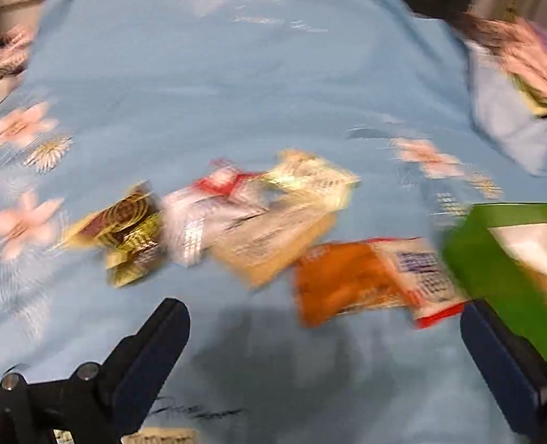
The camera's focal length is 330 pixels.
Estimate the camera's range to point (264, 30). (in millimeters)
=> 507
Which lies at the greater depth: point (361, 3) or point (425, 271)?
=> point (361, 3)
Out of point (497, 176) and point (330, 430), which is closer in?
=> point (330, 430)
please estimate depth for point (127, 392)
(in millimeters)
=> 71
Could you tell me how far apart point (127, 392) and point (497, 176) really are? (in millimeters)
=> 604
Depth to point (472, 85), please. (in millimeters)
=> 575
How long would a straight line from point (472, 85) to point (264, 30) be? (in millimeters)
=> 462
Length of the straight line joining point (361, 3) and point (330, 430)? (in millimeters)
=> 693
